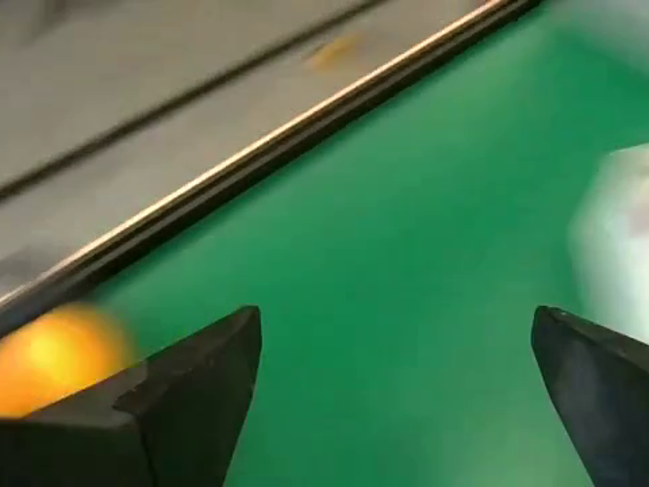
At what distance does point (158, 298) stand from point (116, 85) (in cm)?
177.9

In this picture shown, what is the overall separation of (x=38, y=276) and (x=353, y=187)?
0.837 ft

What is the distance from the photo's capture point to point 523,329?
0.312 metres

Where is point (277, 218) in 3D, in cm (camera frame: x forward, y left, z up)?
(37.3, 3.8, 2.1)

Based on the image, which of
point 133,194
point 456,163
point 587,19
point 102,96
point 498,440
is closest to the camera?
point 498,440

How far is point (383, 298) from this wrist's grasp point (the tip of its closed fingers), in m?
0.227

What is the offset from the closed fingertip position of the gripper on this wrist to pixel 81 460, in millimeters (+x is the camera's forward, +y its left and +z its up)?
(-58, 46, -4)

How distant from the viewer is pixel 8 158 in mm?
1682

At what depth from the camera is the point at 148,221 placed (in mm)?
368

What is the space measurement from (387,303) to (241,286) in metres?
0.114

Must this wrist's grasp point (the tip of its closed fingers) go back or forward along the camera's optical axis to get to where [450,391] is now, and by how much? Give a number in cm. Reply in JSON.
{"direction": "forward", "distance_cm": 18.9}

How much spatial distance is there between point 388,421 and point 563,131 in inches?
12.19

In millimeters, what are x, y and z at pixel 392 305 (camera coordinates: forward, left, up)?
(330, -53, -47)

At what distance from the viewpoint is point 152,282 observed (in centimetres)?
35.4

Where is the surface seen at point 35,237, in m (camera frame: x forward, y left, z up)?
(1.462, 0.916, 0.019)

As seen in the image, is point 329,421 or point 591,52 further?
point 591,52

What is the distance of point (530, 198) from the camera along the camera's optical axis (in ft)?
1.196

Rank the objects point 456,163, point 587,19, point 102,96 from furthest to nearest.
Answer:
point 102,96 > point 587,19 > point 456,163

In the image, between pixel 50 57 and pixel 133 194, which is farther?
pixel 50 57

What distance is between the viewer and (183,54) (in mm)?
1887

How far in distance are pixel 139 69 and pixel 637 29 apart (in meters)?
1.868

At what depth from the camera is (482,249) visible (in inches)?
13.57

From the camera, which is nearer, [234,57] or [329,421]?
[329,421]

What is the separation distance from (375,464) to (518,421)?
0.101m

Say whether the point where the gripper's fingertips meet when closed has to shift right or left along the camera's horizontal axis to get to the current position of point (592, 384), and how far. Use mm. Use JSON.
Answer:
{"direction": "right", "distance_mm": 32}

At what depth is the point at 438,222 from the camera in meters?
0.360

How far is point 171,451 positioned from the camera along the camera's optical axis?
2.66 inches
